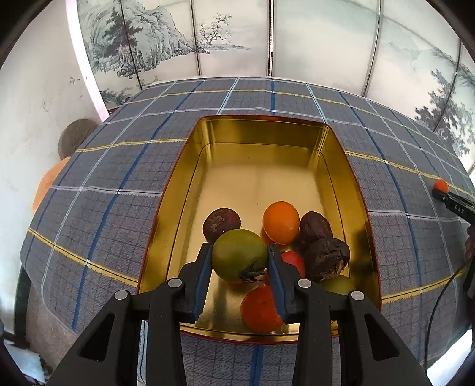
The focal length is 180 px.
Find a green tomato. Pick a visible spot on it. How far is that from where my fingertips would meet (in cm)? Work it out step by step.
Where the fingertips would meet: pixel (237, 248), depth ≈ 13.1 cm
Green tomato: pixel (239, 255), depth ≈ 10.3 cm
Forward = object depth - fingertip depth = 10.3 - 13.1 = -2.8 cm
Right of the fingertips ≈ 0.1 cm
Down from the fingertips ≈ -0.3 cm
Total distance = sqrt(forward^2 + right^2 + down^2) = sqrt((-2.8)^2 + 0.1^2 + (-0.3)^2) = 2.8 cm
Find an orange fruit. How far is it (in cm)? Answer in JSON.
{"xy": [280, 221], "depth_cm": 15.2}
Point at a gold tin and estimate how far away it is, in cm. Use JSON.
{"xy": [184, 190], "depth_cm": 19.6}
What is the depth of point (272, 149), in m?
0.246
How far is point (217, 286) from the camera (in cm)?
14.8
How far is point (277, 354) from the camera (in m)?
0.110
